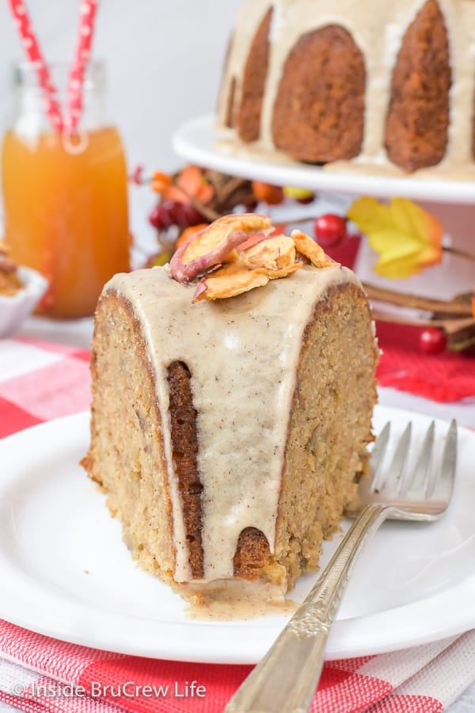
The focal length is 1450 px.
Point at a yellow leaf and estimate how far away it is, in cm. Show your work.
Location: (399, 235)
Edges: (353, 201), (436, 262)
Apparent size = √((436 - 353)² + (262 - 201)²) = 103 px
Real size ≈ 4.0 cm
Distance = focal length · real size / apparent size = 1450 · 4.0 / 103 = 56.3 cm
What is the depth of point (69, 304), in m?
0.643
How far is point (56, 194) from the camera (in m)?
0.627
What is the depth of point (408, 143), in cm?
55.7
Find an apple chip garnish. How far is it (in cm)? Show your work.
Location: (237, 280)
Edges: (195, 290), (302, 264)
Apparent size = √((302 - 195)² + (290 - 264)²) = 110 px
Real size ≈ 2.8 cm
Distance = focal length · real size / apparent size = 1450 · 2.8 / 110 = 36.9 cm
